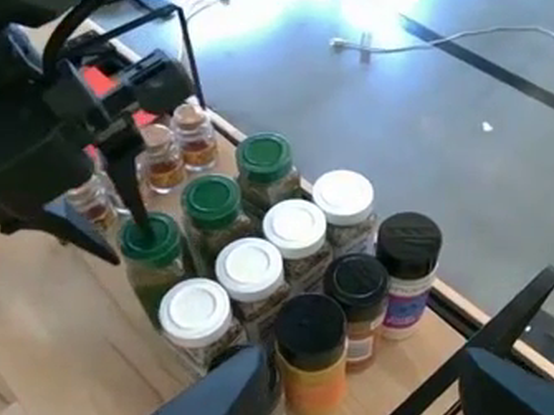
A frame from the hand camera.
Q1. Sweeping your eyes right to left across the picture, which one do you see second, the taller green-lidded jar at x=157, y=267 or the green lid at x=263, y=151?
A) the taller green-lidded jar
B) the green lid
A1. A

Q2. To check whether a tray fits between them, you run a ruler from the taller green-lidded jar toward the green lid. Which way in the picture does it point, right or left?
A) right
B) left
A2. A

